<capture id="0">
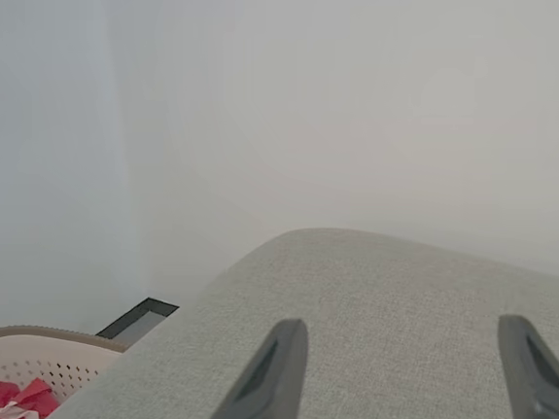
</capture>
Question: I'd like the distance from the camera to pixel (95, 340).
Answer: 71.8 cm.

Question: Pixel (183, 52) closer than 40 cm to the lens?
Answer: No.

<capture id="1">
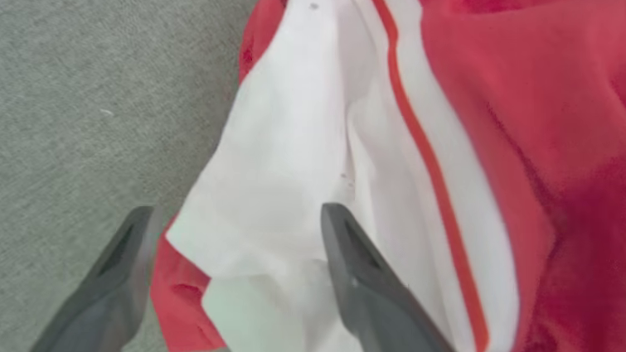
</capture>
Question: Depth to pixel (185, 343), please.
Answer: 14.6 cm.

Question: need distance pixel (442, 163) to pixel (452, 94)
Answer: 1.7 cm.

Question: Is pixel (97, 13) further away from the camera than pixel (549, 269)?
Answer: Yes.

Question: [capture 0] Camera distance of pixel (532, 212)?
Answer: 54.0 cm.

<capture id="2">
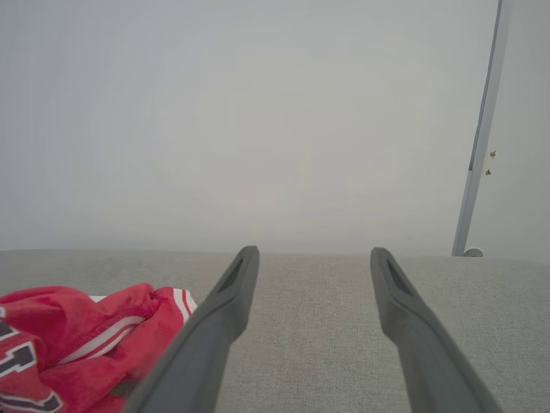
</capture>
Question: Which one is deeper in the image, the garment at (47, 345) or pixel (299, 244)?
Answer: Pixel (299, 244).

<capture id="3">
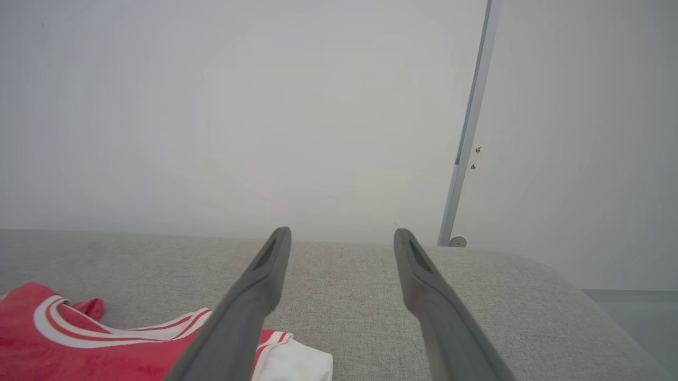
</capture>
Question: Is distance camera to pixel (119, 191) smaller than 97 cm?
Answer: Yes.

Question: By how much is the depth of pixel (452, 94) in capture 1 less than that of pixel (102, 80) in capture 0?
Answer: 63.0 cm.

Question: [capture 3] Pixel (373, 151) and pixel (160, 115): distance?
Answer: 40.8 cm.

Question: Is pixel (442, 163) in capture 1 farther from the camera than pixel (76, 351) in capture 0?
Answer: No.

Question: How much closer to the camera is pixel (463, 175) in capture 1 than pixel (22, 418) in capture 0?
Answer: 55.6 cm.

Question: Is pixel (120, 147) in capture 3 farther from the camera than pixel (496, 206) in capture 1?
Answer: Yes.

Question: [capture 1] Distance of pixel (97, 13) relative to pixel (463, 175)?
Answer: 12.8 cm.

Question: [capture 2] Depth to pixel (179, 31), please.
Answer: 48.9 cm.

